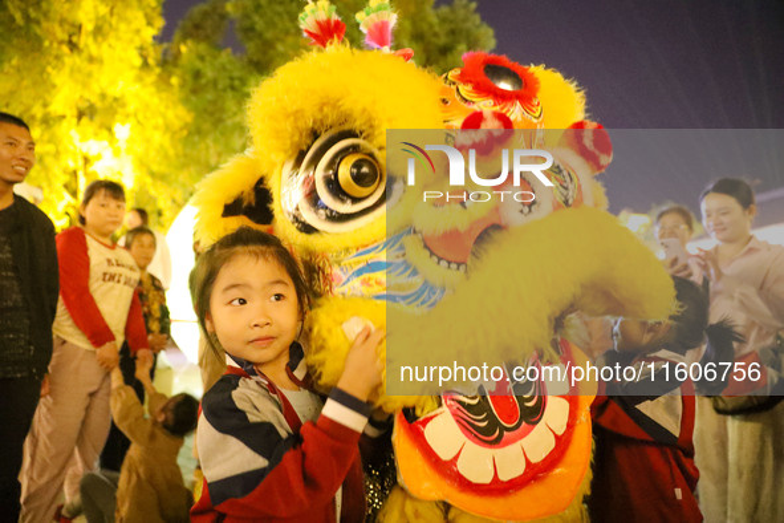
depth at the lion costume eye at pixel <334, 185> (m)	1.71
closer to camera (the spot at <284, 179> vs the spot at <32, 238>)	spot at <284, 179>
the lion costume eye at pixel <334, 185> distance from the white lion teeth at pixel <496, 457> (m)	0.67
